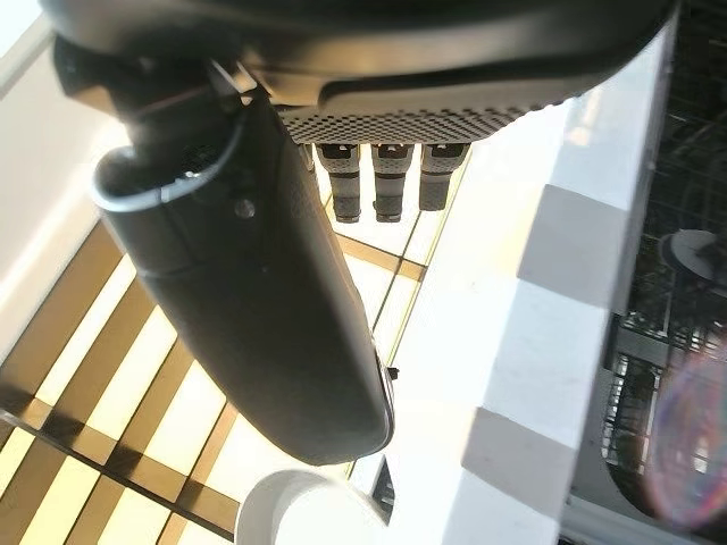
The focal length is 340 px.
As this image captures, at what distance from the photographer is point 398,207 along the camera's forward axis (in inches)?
6.95

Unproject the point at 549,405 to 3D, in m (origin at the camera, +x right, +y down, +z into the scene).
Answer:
(0.081, 0.053, 0.149)

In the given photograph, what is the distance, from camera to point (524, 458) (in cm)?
14.6

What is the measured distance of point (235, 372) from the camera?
0.206 feet

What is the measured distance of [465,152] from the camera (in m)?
0.131

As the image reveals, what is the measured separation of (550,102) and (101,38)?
0.199ft

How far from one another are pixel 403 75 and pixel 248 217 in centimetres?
2.9

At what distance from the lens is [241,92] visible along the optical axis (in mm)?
46

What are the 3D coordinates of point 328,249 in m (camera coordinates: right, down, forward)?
(-0.006, -0.006, 0.058)

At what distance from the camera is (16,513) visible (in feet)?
2.827

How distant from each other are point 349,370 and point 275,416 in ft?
0.063

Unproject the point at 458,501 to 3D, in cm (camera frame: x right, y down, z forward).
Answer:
(4.1, 9.4, 14.8)

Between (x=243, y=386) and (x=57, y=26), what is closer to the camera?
(x=57, y=26)

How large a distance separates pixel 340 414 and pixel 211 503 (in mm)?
956

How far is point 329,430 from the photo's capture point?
0.080 metres

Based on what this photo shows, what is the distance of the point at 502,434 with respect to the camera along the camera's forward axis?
0.153 m

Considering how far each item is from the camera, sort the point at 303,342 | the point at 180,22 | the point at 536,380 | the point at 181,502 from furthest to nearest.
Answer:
1. the point at 181,502
2. the point at 536,380
3. the point at 303,342
4. the point at 180,22

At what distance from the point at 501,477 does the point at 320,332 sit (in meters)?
0.130

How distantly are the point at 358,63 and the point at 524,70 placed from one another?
22 mm

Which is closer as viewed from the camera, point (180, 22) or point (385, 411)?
point (180, 22)

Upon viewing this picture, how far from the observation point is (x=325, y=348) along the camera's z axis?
0.064 meters

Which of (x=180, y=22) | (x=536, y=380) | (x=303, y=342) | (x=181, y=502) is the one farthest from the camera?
(x=181, y=502)
